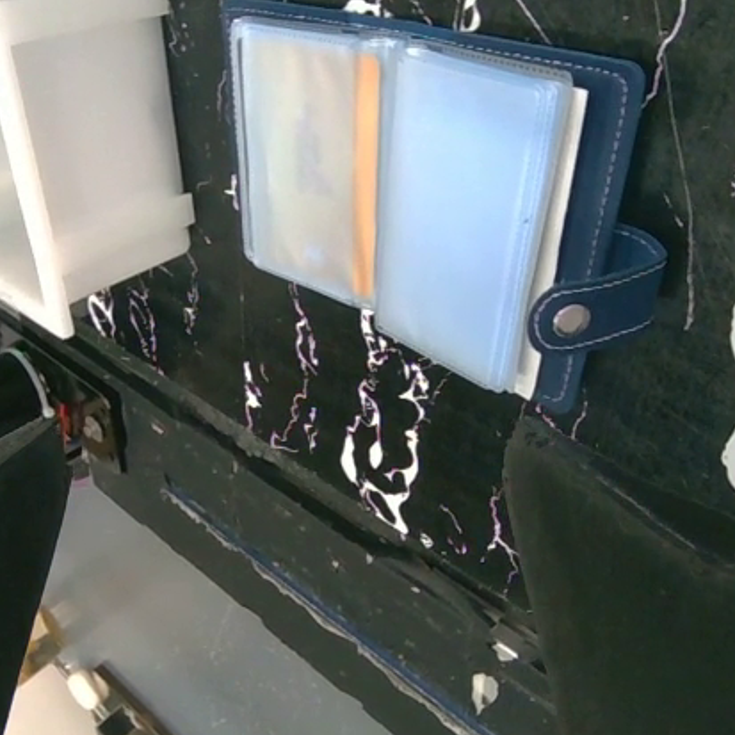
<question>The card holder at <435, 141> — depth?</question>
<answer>approx. 223 mm</answer>
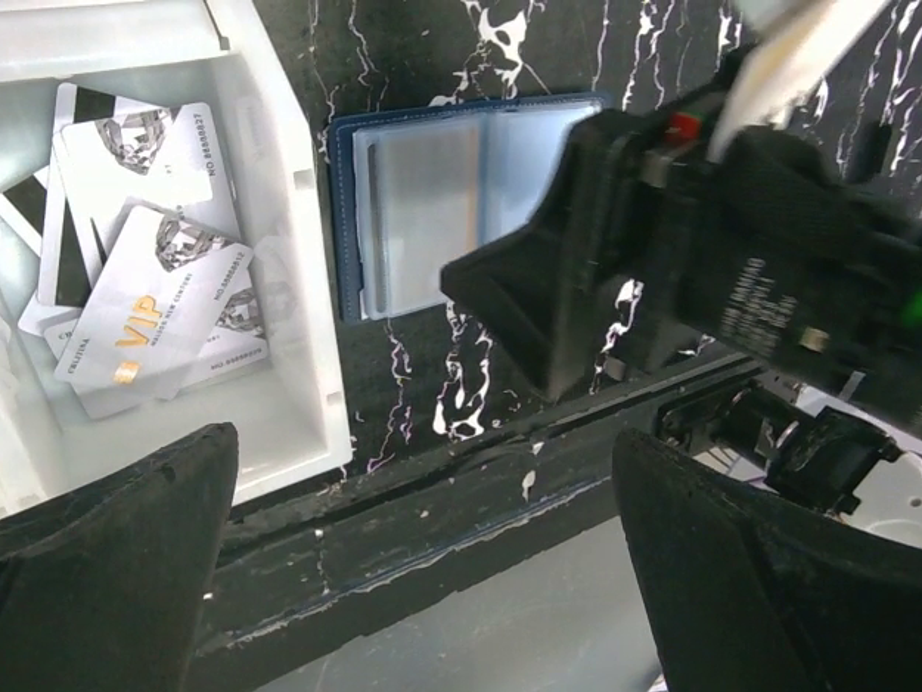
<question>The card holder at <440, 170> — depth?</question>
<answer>approx. 310 mm</answer>
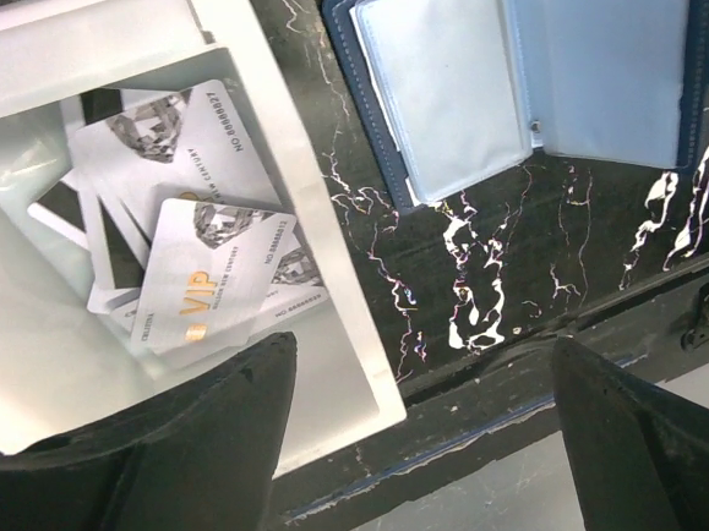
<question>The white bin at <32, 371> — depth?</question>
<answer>approx. 220 mm</answer>
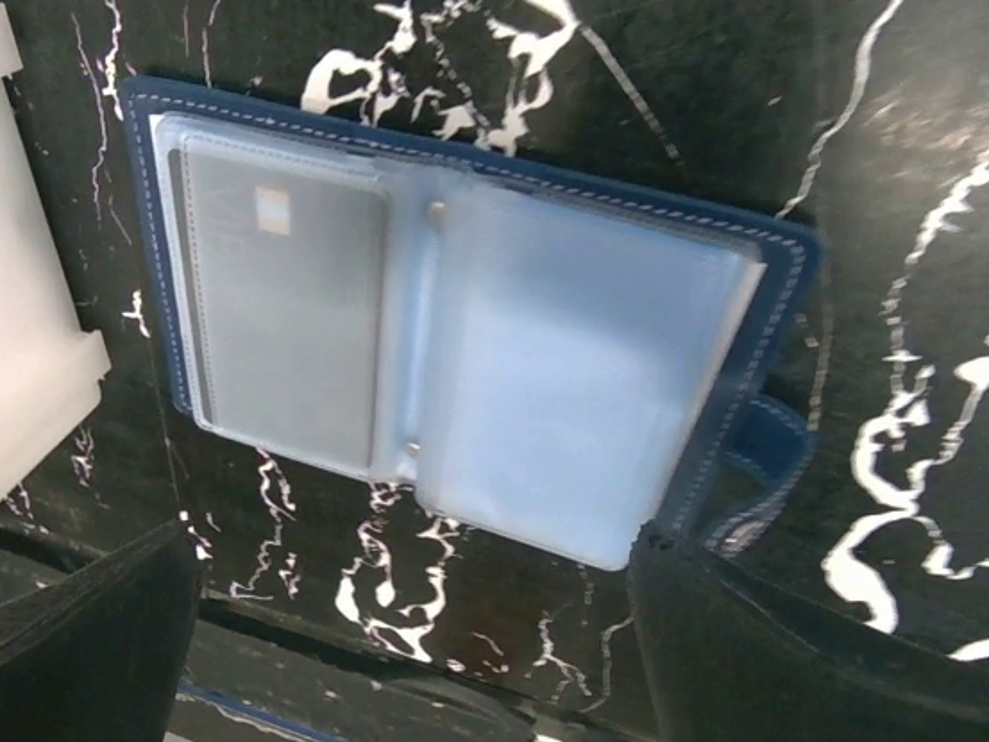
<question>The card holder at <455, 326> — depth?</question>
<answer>approx. 184 mm</answer>
